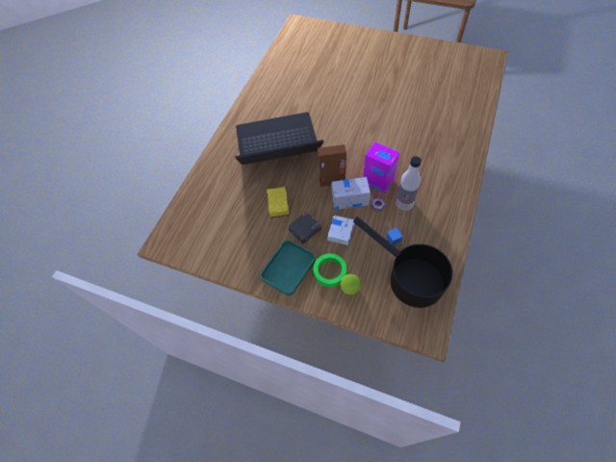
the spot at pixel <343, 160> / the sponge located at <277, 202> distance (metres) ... 0.27
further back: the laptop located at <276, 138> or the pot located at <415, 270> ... laptop
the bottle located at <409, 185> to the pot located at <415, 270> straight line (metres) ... 0.27
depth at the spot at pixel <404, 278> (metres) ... 1.26
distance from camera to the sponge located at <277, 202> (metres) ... 1.39
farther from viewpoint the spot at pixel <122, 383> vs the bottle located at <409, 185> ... spot at pixel <122, 383>
